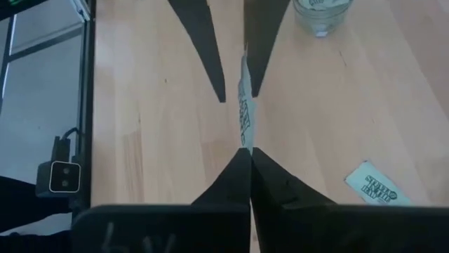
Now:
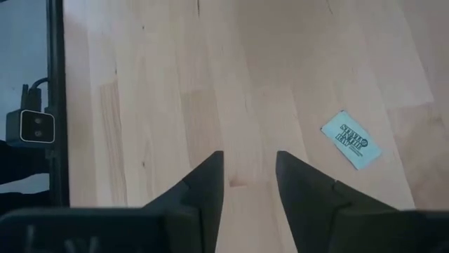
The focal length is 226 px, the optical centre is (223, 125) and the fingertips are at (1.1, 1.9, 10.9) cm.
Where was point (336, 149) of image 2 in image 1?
[363, 201]
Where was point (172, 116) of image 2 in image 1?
[194, 165]
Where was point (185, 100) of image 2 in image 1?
[206, 149]
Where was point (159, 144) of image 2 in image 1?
[180, 193]
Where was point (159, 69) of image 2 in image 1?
[180, 119]
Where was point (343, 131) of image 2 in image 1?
[369, 183]
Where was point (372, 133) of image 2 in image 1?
[401, 185]
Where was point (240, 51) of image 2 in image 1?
[259, 104]
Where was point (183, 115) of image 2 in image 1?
[204, 165]
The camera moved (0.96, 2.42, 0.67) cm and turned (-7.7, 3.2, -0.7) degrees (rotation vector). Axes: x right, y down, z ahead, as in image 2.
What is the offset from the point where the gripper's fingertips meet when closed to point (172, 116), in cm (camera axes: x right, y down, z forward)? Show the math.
Match in image 1: (194, 165)
Lens distortion: small
With the camera's turn undone = (194, 165) rotated by (7.7, -3.2, 0.7) degrees = (181, 134)
Disparity in y = 134 - 116 = 18 px
Pixels from centre = 134 - 125 = 9 px
Depth = (focal length * move down - pixels from centre * move ahead) / disparity = (226 * 2.42 - 9 * 0.67) / 18 = (546.92 - 6.03) / 18 = 540.89 / 18 = 30.0 cm
Right of the camera = (x - centre x) * depth / focal length = (172 - 223) * 30.0 / 226 = -6.8 cm
Down from the camera = (y - centre y) * depth / focal length = (116 - 125) * 30.0 / 226 = -1.2 cm
From the fingertips = (right, down, depth) - fingertips = (-6.8, -1.2, 30.0) - (1.1, 1.9, 10.9) = (-7.9, -3.1, 19.1) cm
Between the fingers? no
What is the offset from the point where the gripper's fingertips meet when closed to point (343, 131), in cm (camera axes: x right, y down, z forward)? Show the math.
Match in image 1: (369, 183)
Lens distortion: small
With the camera's turn undone = (369, 183) rotated by (7.7, -3.2, 0.7) degrees = (348, 152)
Disparity in y = 152 - 131 = 21 px
Pixels from centre = 152 - 125 = 27 px
Depth = (focal length * move down - pixels from centre * move ahead) / disparity = (226 * 2.42 - 27 * 0.67) / 21 = (546.92 - 18.09) / 21 = 528.83 / 21 = 25.2 cm
Right of the camera = (x - centre x) * depth / focal length = (343 - 223) * 25.2 / 226 = 13.4 cm
Down from the camera = (y - centre y) * depth / focal length = (131 - 125) * 25.2 / 226 = 0.7 cm
From the fingertips = (right, down, depth) - fingertips = (13.4, 0.7, 25.2) - (1.1, 1.9, 10.9) = (12.3, -1.2, 14.3) cm
Between the fingers? no
